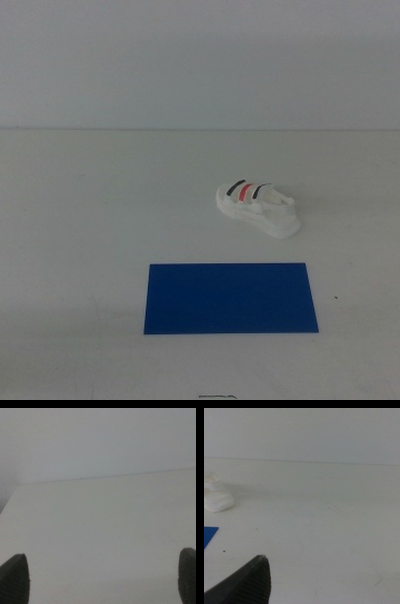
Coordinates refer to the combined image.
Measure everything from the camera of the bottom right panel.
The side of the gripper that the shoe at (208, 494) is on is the left.
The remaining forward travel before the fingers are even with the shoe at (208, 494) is 31.6cm.
